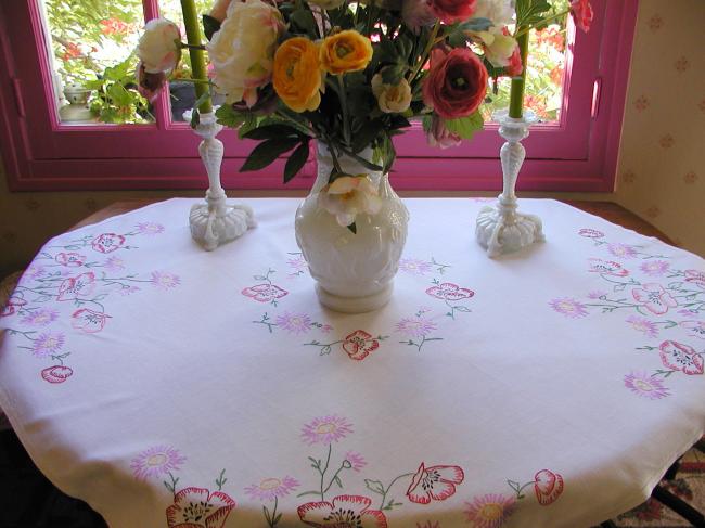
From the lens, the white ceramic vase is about 1.47 m away.
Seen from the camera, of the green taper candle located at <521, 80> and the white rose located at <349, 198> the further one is the green taper candle.
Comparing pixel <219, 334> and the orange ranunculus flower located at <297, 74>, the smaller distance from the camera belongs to the orange ranunculus flower located at <297, 74>.
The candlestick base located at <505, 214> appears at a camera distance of 1.78 m.
